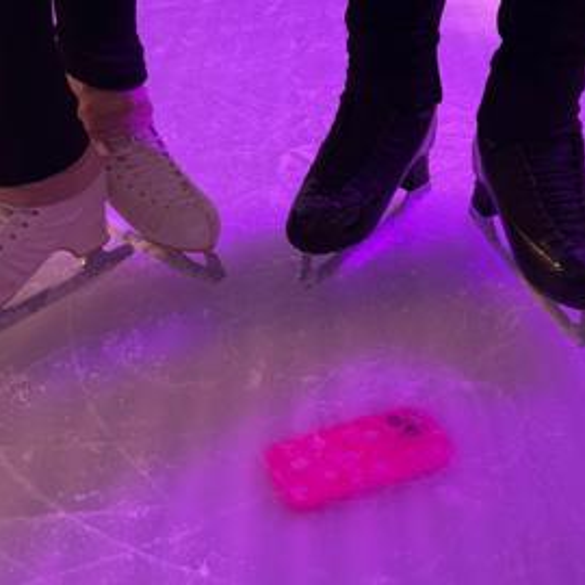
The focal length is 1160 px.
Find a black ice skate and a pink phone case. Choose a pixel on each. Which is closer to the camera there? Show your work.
Black ice skate: at (547, 219), depth ≈ 110.5 cm
Pink phone case: at (356, 458), depth ≈ 98.4 cm
Depths: 98.4 < 110.5
Closer to the camera: pink phone case
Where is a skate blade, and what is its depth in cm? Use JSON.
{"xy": [7, 315], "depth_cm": 110.1}
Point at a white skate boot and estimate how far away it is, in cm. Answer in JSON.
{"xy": [5, 258], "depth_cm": 105.7}
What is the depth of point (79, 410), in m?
1.046
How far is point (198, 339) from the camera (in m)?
1.134
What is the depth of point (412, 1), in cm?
108.4
